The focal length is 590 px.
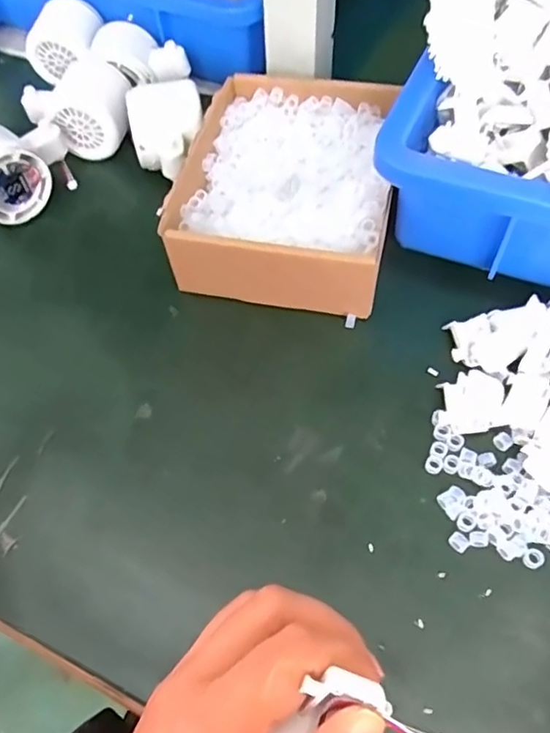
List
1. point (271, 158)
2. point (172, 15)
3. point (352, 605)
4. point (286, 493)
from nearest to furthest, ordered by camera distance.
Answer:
point (352, 605) < point (286, 493) < point (271, 158) < point (172, 15)

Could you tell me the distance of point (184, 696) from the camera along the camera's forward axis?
7.78 inches

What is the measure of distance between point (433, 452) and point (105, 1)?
0.470m

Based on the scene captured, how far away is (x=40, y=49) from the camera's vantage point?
490 mm

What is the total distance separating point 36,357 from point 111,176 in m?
0.182

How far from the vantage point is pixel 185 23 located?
48.6 centimetres

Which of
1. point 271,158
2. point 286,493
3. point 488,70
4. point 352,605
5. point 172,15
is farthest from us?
point 172,15

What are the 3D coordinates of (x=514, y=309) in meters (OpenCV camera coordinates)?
(0.146, -0.035, 0.359)

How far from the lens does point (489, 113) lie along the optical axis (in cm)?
35.7

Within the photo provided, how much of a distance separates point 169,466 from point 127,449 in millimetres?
26

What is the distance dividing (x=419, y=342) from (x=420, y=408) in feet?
0.157

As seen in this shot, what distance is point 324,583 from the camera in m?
0.286

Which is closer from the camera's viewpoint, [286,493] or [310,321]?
[286,493]

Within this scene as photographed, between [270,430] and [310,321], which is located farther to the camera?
[310,321]

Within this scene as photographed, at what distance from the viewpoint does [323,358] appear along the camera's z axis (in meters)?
0.364

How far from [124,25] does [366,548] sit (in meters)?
0.454

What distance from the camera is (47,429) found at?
342mm

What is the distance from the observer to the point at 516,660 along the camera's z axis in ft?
0.877

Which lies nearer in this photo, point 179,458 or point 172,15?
point 179,458

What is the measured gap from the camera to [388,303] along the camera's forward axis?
37.9cm

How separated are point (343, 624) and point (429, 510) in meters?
0.106

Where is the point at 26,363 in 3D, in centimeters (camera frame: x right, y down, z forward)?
(-15.8, -0.2, 37.1)

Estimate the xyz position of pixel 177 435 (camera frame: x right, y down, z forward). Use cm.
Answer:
(-5.6, 4.0, 33.7)
